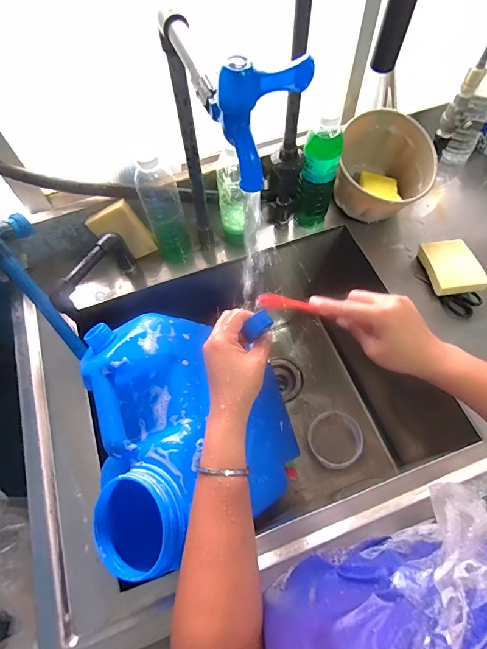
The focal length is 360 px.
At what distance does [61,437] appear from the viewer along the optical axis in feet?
1.75

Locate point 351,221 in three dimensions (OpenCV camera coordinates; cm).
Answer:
(20.7, -19.8, 69.7)

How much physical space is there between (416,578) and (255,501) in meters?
0.30

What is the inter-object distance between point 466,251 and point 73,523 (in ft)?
2.37

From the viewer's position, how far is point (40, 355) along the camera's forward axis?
0.60 meters

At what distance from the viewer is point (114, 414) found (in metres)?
0.45

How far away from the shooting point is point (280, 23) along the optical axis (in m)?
0.42

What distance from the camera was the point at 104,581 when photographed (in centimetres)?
46.0

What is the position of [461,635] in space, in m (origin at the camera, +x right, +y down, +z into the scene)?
(0.114, 0.163, 0.191)

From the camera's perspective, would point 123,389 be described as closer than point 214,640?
No

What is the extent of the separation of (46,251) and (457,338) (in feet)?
2.35

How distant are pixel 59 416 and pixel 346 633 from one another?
46.6cm

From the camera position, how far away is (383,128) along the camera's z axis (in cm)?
64.1

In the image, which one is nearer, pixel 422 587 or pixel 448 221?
pixel 422 587

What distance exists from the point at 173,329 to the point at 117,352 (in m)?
0.08

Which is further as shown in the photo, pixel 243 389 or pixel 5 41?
pixel 5 41

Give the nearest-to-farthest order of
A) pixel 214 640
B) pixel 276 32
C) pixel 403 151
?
pixel 214 640 < pixel 276 32 < pixel 403 151

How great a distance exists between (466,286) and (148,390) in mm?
515

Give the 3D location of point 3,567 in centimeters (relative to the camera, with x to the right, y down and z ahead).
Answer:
(-33.9, 34.4, 51.3)

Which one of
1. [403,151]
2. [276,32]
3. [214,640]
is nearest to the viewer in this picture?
[214,640]

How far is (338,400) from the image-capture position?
896mm

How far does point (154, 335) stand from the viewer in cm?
49.5

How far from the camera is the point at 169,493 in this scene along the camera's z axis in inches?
16.63
